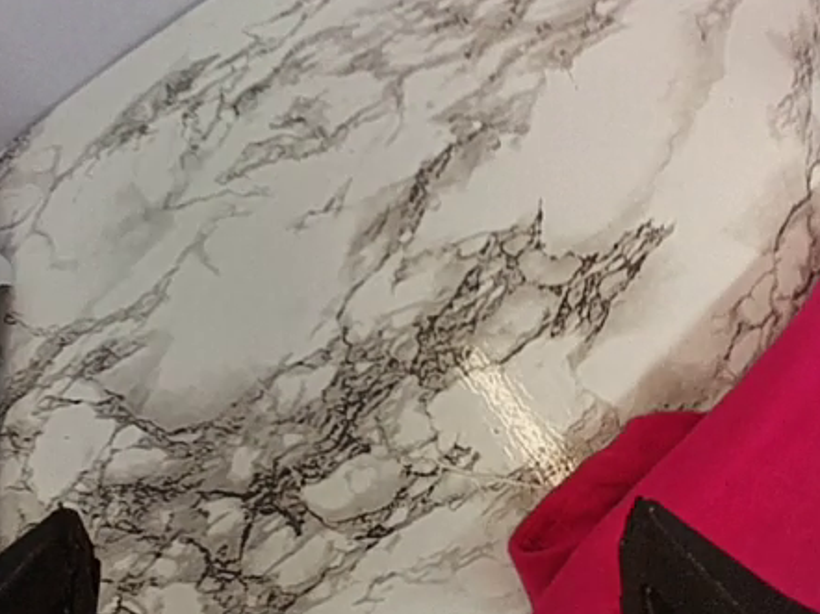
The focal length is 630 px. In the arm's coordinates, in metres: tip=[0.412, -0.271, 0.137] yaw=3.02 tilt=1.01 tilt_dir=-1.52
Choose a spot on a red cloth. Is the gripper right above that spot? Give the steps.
Red cloth: pixel (802, 475)
Spot straight below the gripper: (458, 556)
Gap right in the picture ≈ 0.117 m
Gap up in the picture ≈ 0.006 m
Picture right, in the arm's axes = (cos(yaw), sin(yaw)) = (cos(3.02), sin(3.02)) = (-0.993, 0.121)
Picture up, in the arm's axes = (-sin(yaw), cos(yaw)) = (-0.121, -0.993)
Move = gap right * picture right + gap up * picture up = 0.117 * (-0.993, 0.121) + 0.006 * (-0.121, -0.993) = (-0.117, 0.008) m
Target = tip + move = (0.412, -0.271) + (-0.117, 0.008) = (0.295, -0.263) m
Distance to move = sqrt((-0.117)^2 + 0.008^2) = 0.117 m
Lined up (within 0.02 m)? 0.117 >= 0.02, so no
